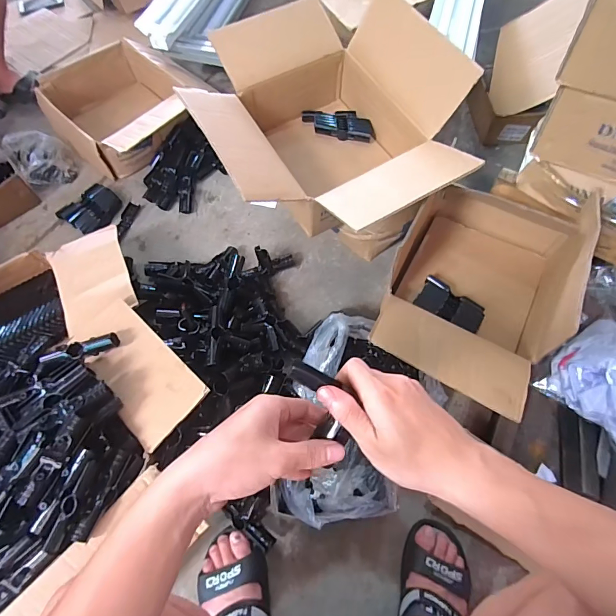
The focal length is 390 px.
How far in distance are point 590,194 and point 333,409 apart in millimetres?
648

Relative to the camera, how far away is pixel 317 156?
3.035ft

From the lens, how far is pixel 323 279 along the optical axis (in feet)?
2.99

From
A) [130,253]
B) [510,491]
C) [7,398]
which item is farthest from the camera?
[130,253]

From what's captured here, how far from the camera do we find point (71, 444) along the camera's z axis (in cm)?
57.0

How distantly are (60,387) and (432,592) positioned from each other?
66.8cm

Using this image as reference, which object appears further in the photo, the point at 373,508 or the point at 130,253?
the point at 130,253

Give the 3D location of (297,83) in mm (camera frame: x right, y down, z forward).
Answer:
(-23, -500, 856)

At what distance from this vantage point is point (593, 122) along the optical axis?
23.84 inches

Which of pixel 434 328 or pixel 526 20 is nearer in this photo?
pixel 434 328

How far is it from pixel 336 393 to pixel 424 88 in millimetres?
666

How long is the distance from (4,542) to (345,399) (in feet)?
1.86

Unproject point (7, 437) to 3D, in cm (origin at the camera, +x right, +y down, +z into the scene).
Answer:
(-44.5, 19.0, 57.7)

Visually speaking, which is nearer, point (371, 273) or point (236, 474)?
point (236, 474)

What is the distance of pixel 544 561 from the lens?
0.30m

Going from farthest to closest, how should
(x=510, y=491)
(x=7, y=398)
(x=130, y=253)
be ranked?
1. (x=130, y=253)
2. (x=7, y=398)
3. (x=510, y=491)

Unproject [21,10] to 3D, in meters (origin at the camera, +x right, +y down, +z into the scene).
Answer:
(-1.041, -1.082, 1.366)

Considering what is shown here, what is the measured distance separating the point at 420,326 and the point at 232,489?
482 mm

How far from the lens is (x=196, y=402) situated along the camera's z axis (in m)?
0.66

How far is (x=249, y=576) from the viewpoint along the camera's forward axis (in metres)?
0.64

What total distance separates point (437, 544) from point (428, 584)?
0.06m

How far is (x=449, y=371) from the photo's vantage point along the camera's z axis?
2.128 ft

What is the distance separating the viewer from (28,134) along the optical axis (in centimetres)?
110.0
